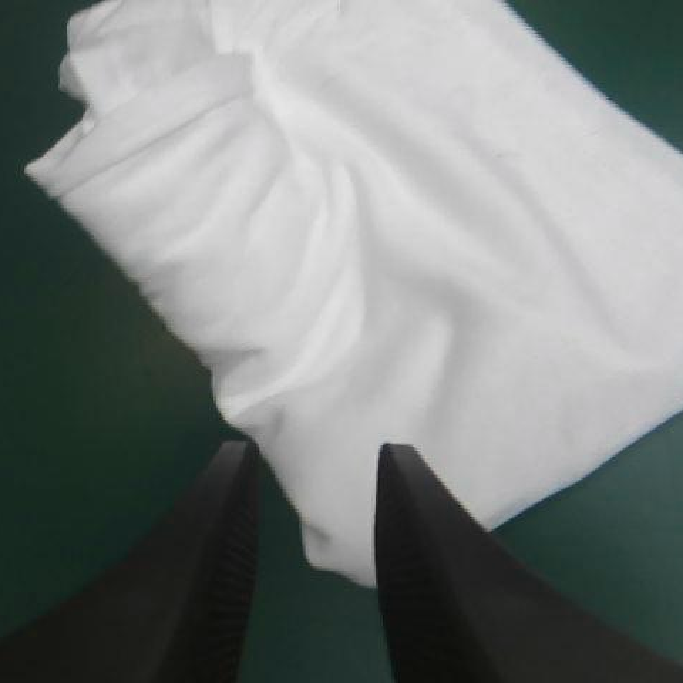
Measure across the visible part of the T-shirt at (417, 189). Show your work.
True span ≈ 17.7 cm
Opposite edges: (194, 351), (577, 73)
Span in pixels = √((577 - 194)² + (351 - 73)²) = 473 px
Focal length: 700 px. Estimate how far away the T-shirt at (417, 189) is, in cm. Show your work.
Depth = focal length × true span / span in pixels = 700 × 17.7 / 473 = 26.2 cm
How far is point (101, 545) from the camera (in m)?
0.269
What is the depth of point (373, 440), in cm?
24.5
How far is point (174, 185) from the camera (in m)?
0.296
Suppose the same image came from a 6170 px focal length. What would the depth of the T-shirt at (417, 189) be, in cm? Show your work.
Depth = focal length × true span / span in pixels = 6170 × 17.7 / 473 = 230.9 cm
